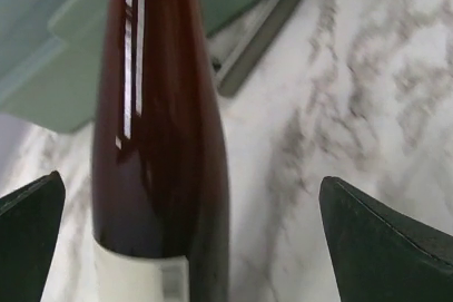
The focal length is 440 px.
Starting at the bottle in the picture, would you move down or up to reach the white label? -> down
Assuming the gripper stays put, which way should the white label be moved to align with it? Answer left or right. -> right
Based on this photo, does the end effector appear right of the bottle? -> yes
